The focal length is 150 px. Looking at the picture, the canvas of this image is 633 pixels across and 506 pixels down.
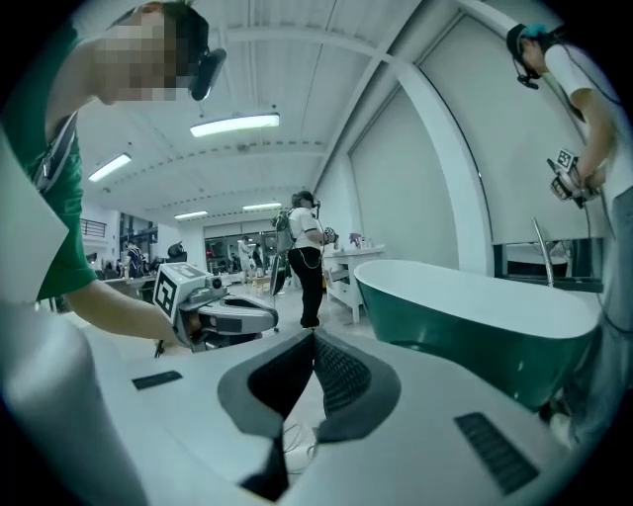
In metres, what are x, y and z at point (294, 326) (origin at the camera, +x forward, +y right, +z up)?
(1.608, -0.249, -0.825)

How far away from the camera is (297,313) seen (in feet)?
6.61

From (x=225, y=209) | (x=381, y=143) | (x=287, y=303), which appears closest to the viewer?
(x=381, y=143)

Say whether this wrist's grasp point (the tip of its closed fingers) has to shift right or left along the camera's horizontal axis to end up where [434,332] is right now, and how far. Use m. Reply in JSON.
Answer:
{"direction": "right", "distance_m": 0.437}

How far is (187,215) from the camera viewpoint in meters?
3.69

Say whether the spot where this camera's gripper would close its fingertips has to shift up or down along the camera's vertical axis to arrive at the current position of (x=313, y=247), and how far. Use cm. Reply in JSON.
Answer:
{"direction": "up", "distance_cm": 12.3}

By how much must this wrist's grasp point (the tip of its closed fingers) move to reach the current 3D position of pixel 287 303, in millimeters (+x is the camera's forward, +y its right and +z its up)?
(2392, -491, -800)

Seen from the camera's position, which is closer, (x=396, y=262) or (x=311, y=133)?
(x=396, y=262)

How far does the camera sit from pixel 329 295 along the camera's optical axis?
7.969 feet

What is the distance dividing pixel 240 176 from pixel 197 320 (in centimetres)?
394.7

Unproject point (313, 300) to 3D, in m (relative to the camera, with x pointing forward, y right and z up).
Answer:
(1.432, -0.029, -0.454)

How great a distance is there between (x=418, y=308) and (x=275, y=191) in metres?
4.58

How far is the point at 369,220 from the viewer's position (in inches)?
85.69

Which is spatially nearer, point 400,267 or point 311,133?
point 400,267

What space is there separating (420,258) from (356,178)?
5.654 ft

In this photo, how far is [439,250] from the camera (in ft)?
3.67

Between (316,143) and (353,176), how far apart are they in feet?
3.24

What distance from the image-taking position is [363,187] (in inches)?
86.00

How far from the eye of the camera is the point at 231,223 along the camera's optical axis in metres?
4.19

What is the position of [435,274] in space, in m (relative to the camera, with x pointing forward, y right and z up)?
(0.909, 0.869, -0.140)

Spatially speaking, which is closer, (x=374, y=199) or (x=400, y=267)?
(x=400, y=267)

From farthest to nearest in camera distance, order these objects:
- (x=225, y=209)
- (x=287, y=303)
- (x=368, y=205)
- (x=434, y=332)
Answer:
(x=225, y=209)
(x=287, y=303)
(x=368, y=205)
(x=434, y=332)

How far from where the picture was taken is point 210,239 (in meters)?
4.08

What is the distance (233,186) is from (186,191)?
1314 mm

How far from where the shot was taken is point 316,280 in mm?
1425

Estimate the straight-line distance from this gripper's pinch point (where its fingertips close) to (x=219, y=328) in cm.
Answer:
13.3

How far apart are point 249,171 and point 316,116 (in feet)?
6.49
